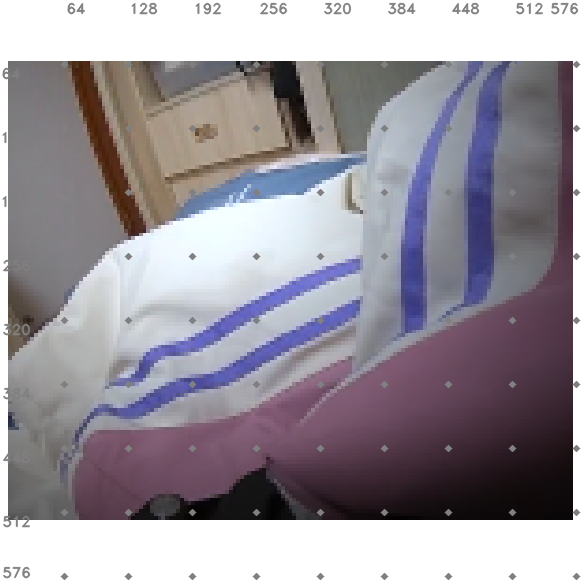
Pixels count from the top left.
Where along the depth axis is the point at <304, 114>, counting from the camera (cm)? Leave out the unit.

84.6

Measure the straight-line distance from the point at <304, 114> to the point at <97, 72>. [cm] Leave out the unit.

64.2

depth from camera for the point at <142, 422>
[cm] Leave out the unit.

15.5

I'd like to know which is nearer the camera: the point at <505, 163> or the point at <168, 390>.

point at <505, 163>

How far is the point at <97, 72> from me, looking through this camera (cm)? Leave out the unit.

89.4

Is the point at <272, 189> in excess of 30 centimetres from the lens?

yes

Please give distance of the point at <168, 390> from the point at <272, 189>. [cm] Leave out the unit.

41.0

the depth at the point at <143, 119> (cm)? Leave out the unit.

103.1

